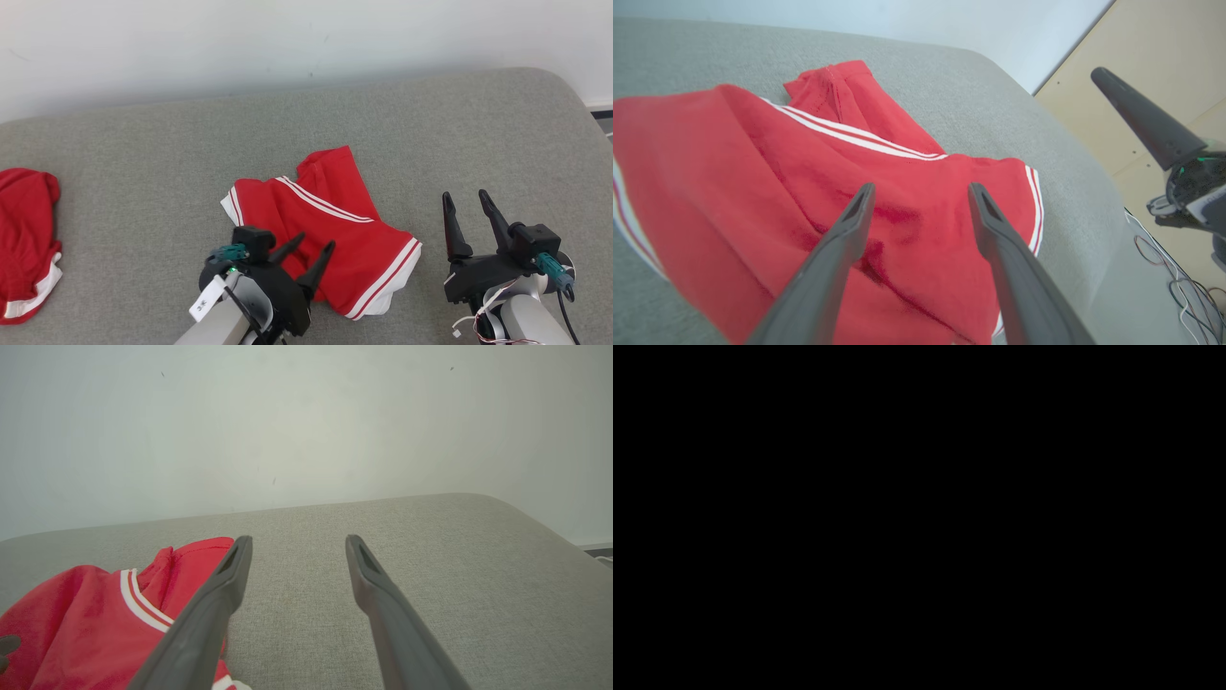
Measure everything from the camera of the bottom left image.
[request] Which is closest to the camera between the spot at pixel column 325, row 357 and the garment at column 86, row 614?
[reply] the garment at column 86, row 614
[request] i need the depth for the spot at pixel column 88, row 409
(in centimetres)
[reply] about 46.0 centimetres
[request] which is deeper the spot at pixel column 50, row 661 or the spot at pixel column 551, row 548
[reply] the spot at pixel column 551, row 548
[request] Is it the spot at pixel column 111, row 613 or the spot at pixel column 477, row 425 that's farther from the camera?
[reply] the spot at pixel column 477, row 425
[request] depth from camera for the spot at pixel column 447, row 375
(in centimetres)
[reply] about 43.0 centimetres
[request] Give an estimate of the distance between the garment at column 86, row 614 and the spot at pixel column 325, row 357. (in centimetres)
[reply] about 48.7 centimetres
